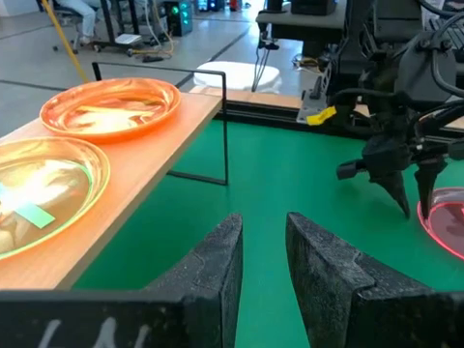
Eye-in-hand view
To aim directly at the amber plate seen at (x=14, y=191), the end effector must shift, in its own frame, down.
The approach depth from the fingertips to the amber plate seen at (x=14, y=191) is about 15 centimetres.
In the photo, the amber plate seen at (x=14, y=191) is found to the left of the gripper.
